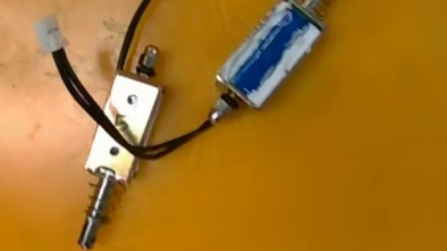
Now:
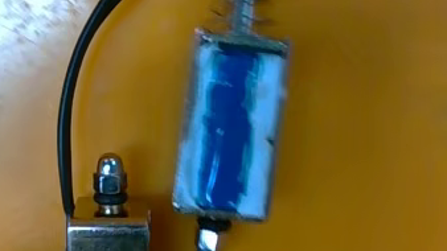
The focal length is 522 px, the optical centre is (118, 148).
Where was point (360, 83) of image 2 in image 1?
[356, 42]
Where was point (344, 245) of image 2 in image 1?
[336, 147]
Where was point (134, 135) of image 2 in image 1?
[208, 61]
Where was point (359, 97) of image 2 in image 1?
[355, 51]
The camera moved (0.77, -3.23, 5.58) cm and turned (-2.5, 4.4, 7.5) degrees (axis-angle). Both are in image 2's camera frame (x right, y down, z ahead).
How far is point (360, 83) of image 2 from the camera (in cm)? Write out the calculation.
Match in image 1: (356, 42)
Lens distortion: small
Corrected for the turn = (356, 42) rotated by (2.5, -4.4, -7.5) degrees = (295, -5)
Parallax in y = -5 − 83 = -88 px
Pixels from centre = -5 − 148 = -153 px
Depth = (focal length × move down − pixels from centre × move ahead) / parallax = (522 × (-3.23) − (-153) × 5.58) / (-88) = (-1686.06 − (-853.74)) / (-88) = -832.32 / (-88) = 9.5 cm
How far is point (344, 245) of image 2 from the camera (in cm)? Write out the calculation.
Match in image 1: (336, 147)
Lens distortion: small
Corrected for the turn = (336, 147) rotated by (2.5, -4.4, -7.5) degrees = (287, 99)
Parallax in y = 99 − 245 = -146 px
Pixels from centre = 99 − 148 = -49 px
Depth = (focal length × move down − pixels from centre × move ahead) / parallax = (522 × (-3.23) − (-49) × 5.58) / (-146) = (-1686.06 − (-273.42)) / (-146) = -1412.64 / (-146) = 9.7 cm
